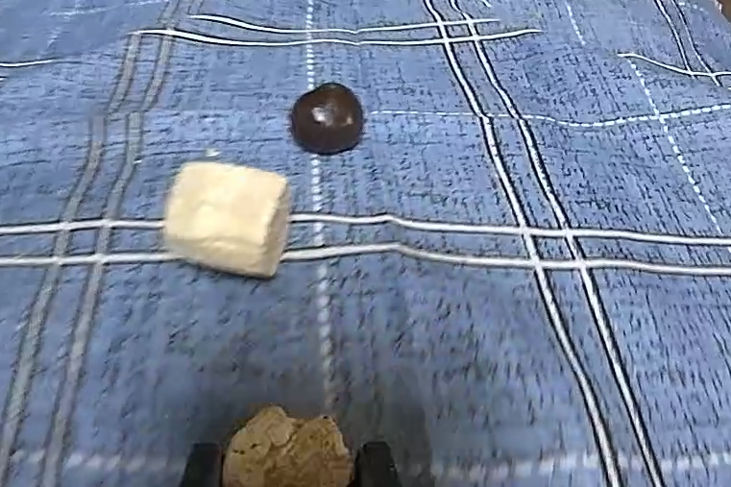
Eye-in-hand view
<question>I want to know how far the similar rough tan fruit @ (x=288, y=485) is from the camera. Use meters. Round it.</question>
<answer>0.10 meters</answer>
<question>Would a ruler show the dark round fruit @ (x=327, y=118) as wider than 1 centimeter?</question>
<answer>yes</answer>
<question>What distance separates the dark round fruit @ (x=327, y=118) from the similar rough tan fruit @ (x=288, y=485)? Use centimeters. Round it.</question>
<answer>13 centimeters</answer>
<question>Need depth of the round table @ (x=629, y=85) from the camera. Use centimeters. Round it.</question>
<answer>21 centimeters</answer>
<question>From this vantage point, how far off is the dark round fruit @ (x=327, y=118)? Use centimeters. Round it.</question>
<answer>19 centimeters</answer>
